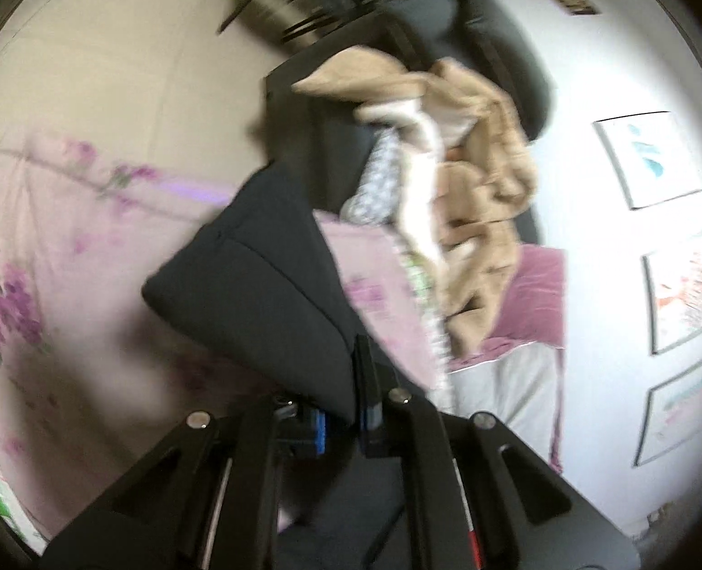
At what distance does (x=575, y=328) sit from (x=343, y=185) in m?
1.163

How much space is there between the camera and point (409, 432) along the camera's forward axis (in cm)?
6.9

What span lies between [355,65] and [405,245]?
0.489m

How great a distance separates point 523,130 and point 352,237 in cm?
86.2

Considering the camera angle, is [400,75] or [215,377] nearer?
[215,377]

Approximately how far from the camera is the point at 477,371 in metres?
0.754

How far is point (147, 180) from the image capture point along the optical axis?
0.478 ft

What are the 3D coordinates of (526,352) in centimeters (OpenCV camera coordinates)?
(62.6, 24.6, 83.5)

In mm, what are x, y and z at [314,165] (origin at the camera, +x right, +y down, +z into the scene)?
(-91, -300, 652)

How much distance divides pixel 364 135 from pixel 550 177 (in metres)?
1.002

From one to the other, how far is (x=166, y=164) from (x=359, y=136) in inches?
18.40

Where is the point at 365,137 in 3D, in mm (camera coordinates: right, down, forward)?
(37, -343, 588)

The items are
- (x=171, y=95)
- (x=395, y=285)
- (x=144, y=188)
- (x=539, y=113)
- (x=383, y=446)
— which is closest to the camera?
(x=383, y=446)

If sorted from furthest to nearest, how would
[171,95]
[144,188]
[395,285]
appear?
[171,95] > [395,285] > [144,188]

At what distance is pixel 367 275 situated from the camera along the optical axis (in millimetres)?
376

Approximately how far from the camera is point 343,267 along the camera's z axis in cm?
33.6

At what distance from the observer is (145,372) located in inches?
4.74

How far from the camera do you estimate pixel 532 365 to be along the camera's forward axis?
813mm

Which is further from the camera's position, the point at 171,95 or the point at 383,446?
the point at 171,95

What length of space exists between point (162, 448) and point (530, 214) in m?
1.273

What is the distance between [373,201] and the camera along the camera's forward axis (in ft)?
1.872

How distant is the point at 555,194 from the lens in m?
0.984

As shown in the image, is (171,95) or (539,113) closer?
(171,95)
